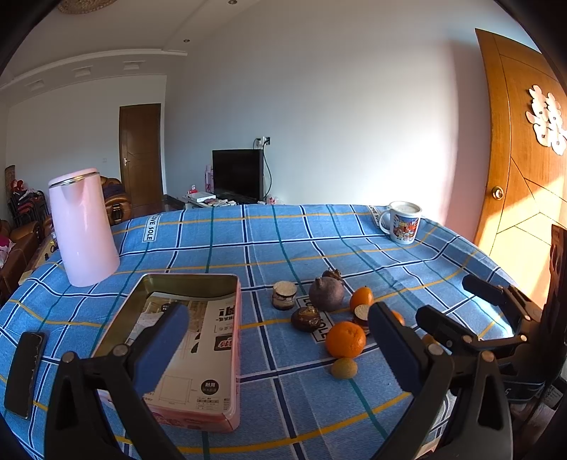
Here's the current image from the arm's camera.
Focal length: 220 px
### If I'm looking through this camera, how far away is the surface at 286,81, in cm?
Its depth is about 139.5 cm.

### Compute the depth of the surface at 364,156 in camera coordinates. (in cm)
121.1 cm.

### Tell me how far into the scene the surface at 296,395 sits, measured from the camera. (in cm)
17.2 cm.

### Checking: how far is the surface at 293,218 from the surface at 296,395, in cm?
It comes to 42.6 cm.

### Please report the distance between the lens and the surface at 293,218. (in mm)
Depth: 542 mm.

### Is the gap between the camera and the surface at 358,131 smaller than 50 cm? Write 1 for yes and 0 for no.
0

